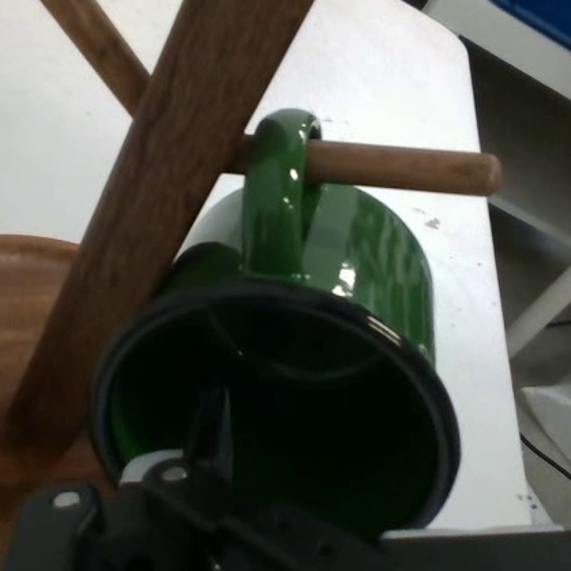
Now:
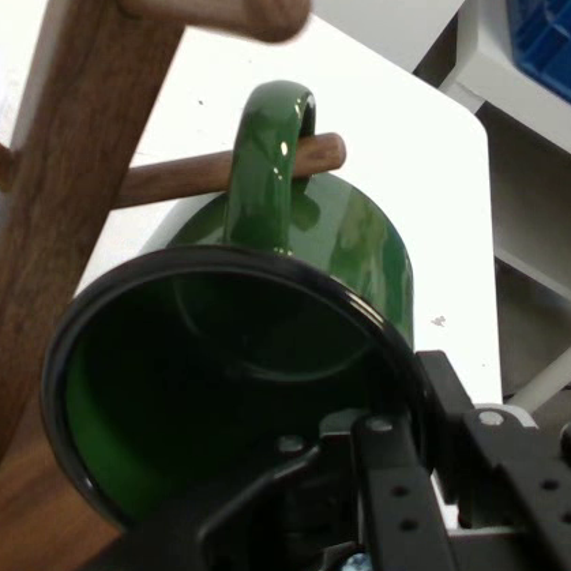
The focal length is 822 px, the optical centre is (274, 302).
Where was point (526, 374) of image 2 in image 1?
[510, 316]
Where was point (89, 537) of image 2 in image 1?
hidden
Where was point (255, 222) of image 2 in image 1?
moved
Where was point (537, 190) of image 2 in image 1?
[514, 130]
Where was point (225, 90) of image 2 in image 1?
hidden
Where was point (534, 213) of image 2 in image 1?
[512, 152]
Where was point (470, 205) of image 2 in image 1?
[457, 118]
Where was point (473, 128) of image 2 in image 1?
[454, 47]
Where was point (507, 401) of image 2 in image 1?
hidden
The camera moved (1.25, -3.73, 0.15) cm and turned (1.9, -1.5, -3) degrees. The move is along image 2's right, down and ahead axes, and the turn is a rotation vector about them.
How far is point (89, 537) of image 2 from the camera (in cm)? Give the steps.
Same point in image 1: hidden, so can't triangulate
Depth: about 30.0 cm
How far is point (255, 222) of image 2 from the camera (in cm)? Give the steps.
Same point in image 1: it moved, so can't triangulate
Depth: about 16.7 cm
